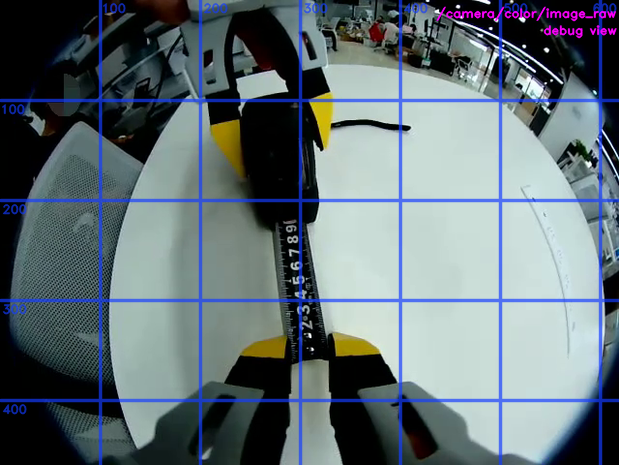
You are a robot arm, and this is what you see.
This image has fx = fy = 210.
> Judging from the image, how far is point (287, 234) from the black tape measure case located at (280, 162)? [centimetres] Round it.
approximately 5 cm
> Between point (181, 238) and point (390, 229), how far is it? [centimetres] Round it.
approximately 18 cm
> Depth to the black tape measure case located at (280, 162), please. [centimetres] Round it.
approximately 12 cm
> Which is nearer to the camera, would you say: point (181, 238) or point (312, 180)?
point (312, 180)
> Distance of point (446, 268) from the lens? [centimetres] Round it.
approximately 14 cm
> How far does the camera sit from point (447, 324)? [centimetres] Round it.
approximately 12 cm
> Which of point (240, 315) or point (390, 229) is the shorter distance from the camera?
point (240, 315)
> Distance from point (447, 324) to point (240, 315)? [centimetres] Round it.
approximately 15 cm
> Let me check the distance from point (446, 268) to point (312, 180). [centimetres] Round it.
approximately 13 cm
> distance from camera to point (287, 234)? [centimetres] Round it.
approximately 14 cm
